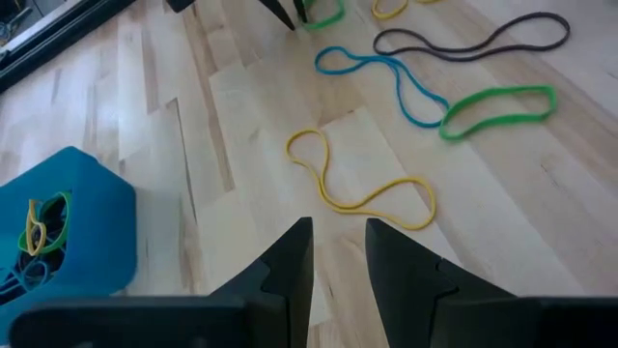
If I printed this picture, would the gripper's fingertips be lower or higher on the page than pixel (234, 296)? Higher.
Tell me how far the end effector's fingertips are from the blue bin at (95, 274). 9.0 inches.
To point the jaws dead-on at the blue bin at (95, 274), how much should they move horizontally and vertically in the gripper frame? 7.0 inches to the left, then 3.8 inches down.
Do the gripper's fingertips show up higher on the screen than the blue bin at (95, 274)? Yes.
